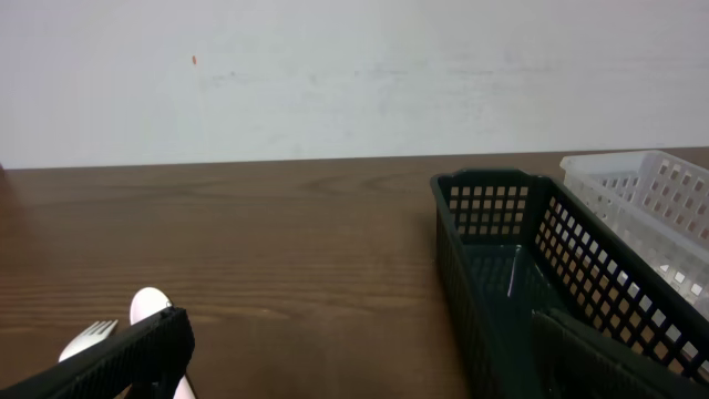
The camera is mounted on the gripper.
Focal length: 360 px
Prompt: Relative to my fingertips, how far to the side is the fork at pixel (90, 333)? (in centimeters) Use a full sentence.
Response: Measured left/right from the fingertips, the fork at pixel (90, 333) sits 22.4 cm to the left.

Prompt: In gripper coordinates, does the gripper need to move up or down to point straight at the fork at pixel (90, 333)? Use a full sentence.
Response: In the gripper's frame, the vertical direction toward the fork at pixel (90, 333) is down.

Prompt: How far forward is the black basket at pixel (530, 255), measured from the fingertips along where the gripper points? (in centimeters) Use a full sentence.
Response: The approach depth from the fingertips to the black basket at pixel (530, 255) is about 24.9 cm.

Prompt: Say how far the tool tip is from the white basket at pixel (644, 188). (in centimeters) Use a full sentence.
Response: Measured at the fingertips, my distance to the white basket at pixel (644, 188) is 43.4 cm.

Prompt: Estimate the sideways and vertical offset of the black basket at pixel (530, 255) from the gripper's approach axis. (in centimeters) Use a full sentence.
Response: Aligning the claw with the black basket at pixel (530, 255) in gripper coordinates takes 18.6 cm to the right and 15.0 cm down.

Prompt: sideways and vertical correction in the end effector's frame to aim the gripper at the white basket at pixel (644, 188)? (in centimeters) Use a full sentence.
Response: In the gripper's own frame, pointing the fingers straight at the white basket at pixel (644, 188) calls for a shift of 31.4 cm to the right and 8.8 cm down.

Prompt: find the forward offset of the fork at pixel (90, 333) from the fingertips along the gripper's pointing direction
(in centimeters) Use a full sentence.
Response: For the fingertips to be even with the fork at pixel (90, 333), the arm must advance 14.8 cm.

